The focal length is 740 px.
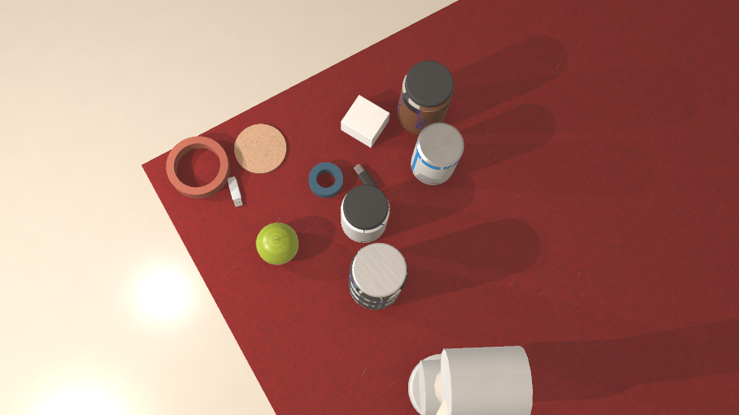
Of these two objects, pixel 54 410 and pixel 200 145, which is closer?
pixel 200 145

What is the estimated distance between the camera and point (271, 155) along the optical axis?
1.245 metres

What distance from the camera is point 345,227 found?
117.6 cm

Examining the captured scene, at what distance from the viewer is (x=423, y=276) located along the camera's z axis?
3.967 ft

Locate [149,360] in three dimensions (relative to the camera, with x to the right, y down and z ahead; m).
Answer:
(-0.546, 0.380, 1.830)

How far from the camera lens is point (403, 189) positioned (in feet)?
4.082

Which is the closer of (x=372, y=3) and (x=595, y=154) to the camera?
(x=595, y=154)

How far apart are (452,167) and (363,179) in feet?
0.513

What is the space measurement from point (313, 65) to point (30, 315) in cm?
98.0

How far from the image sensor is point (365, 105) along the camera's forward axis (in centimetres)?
123.5

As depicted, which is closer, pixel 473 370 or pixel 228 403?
pixel 473 370

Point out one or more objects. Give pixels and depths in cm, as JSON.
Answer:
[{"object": "plug", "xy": [364, 175], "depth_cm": 123.5}, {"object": "coaster", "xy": [260, 148], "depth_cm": 124.8}, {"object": "jar", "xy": [425, 95], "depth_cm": 114.3}, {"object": "can", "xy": [436, 153], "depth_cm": 114.6}]

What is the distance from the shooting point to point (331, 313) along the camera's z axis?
1188 mm

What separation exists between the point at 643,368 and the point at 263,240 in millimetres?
643

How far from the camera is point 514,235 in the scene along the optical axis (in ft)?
4.042

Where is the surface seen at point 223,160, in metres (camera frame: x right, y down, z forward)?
(-0.242, -0.077, 1.219)

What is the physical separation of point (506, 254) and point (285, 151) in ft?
1.338

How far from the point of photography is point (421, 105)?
115.0cm
